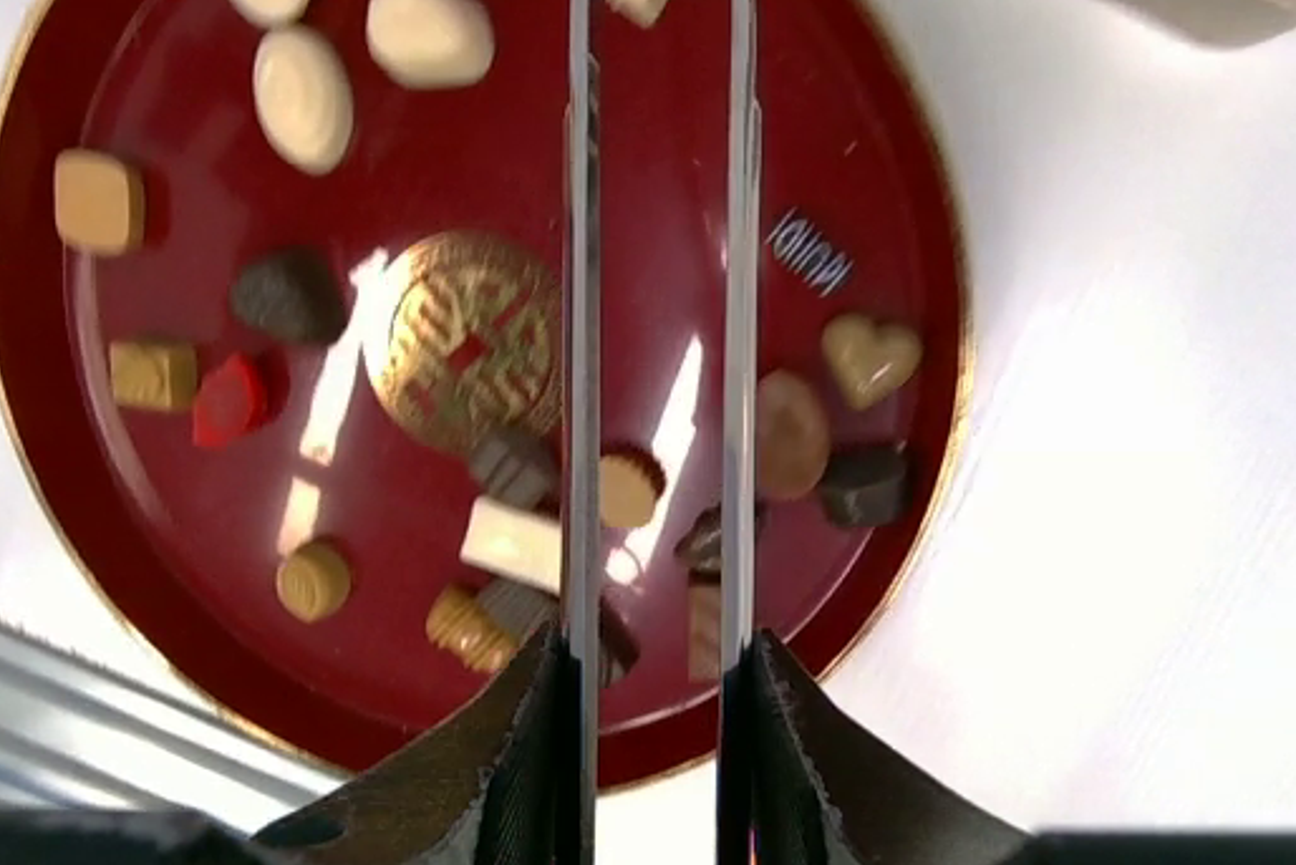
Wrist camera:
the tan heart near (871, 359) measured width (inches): 1.1
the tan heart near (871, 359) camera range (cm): 28.9
